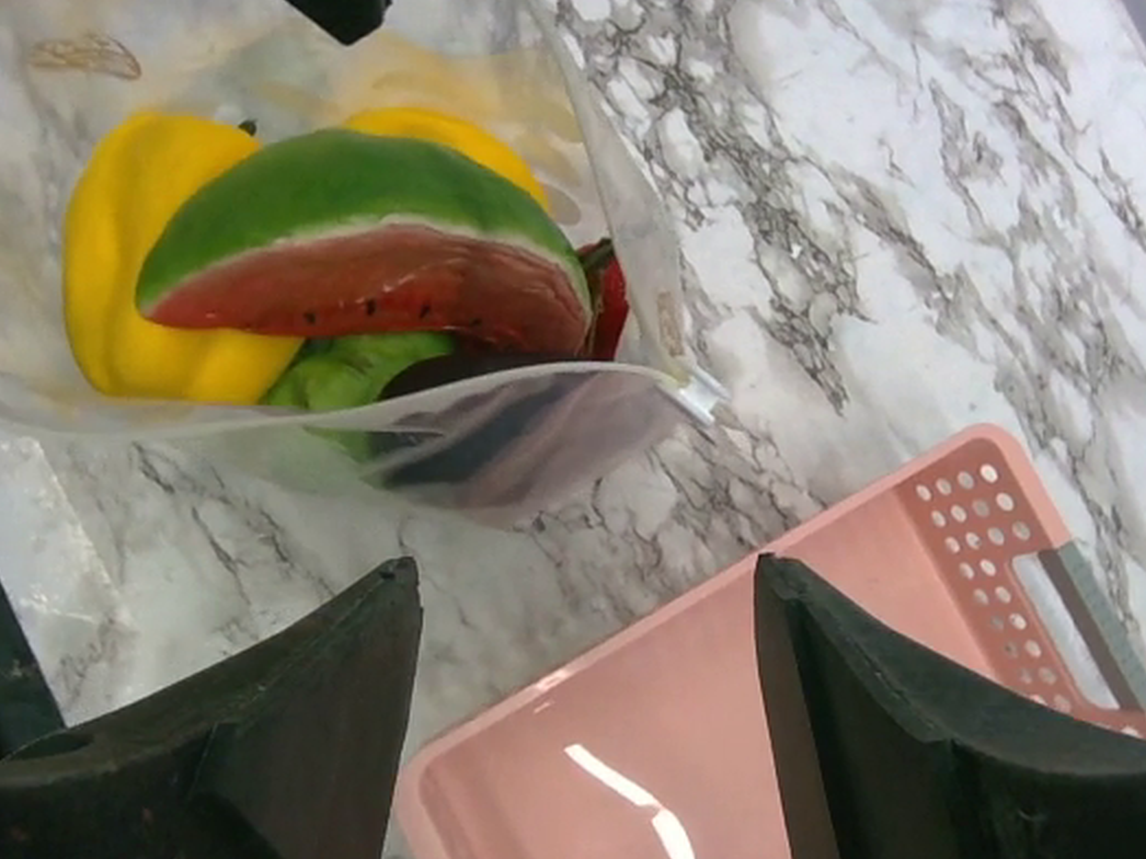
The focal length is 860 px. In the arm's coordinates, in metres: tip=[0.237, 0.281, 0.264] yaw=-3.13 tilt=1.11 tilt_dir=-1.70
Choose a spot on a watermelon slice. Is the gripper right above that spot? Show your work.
Watermelon slice: pixel (367, 261)
Where the gripper would land: (463, 626)
Error right in the picture ≈ -0.043 m
Error up in the picture ≈ 0.089 m
Picture right, in the arm's axes = (cos(yaw), sin(yaw)) = (cos(-3.13), sin(-3.13)) = (-1.000, -0.012)
Picture up, in the arm's axes = (-sin(yaw), cos(yaw)) = (0.012, -1.000)
Move = error right × picture right + error up × picture up = -0.043 × (-1.000, -0.012) + 0.089 × (0.012, -1.000) = (0.044, -0.088) m
New position = tip + move = (0.237, 0.281) + (0.044, -0.088) = (0.281, 0.193) m
Length of the move = √(0.044² + (-0.088)²) = 0.098 m
Lined up (within 0.02 m)? 0.098 ≥ 0.02, so no
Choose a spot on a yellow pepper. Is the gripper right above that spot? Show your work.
Yellow pepper: pixel (106, 261)
Where the gripper would land: (463, 626)
Error right in the picture ≈ -0.117 m
Error up in the picture ≈ 0.098 m
Picture right, in the arm's axes = (cos(yaw), sin(yaw)) = (cos(-3.13), sin(-3.13)) = (-1.000, -0.012)
Picture up, in the arm's axes = (-sin(yaw), cos(yaw)) = (0.012, -1.000)
Move = error right × picture right + error up × picture up = -0.117 × (-1.000, -0.012) + 0.098 × (0.012, -1.000) = (0.118, -0.097) m
New position = tip + move = (0.237, 0.281) + (0.118, -0.097) = (0.355, 0.184) m
Length of the move = √(0.118² + (-0.097)²) = 0.153 m
Lined up (within 0.02 m)? 0.153 ≥ 0.02, so no
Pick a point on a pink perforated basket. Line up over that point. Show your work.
Pink perforated basket: pixel (640, 809)
Where the gripper would land: (463, 626)
Error right in the picture ≈ 0.081 m
Error up in the picture ≈ -0.081 m
Picture right, in the arm's axes = (cos(yaw), sin(yaw)) = (cos(-3.13), sin(-3.13)) = (-1.000, -0.012)
Picture up, in the arm's axes = (-sin(yaw), cos(yaw)) = (0.012, -1.000)
Move = error right × picture right + error up × picture up = 0.081 × (-1.000, -0.012) + (-0.081) × (0.012, -1.000) = (-0.082, 0.080) m
New position = tip + move = (0.237, 0.281) + (-0.082, 0.080) = (0.155, 0.361) m
Length of the move = √((-0.082)² + 0.080²) = 0.115 m
Lined up to begin with (within 0.02 m)? 0.115 ≥ 0.02, so no
